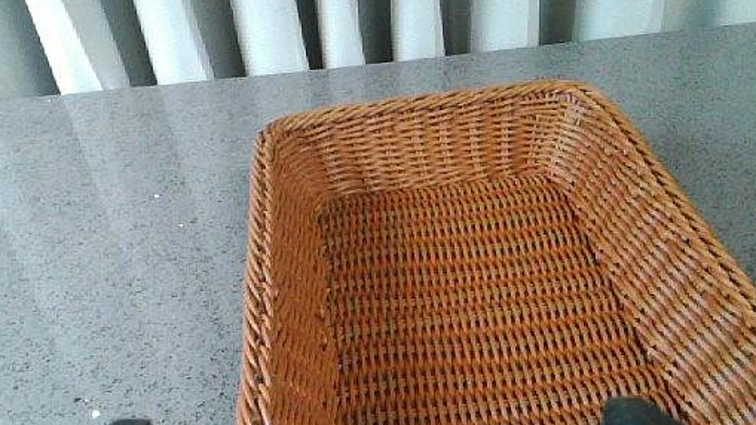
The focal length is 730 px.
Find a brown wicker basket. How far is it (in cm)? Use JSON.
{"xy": [481, 263], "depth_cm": 45.3}
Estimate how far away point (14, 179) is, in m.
0.59
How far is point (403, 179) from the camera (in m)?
0.52
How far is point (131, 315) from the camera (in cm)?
45.5
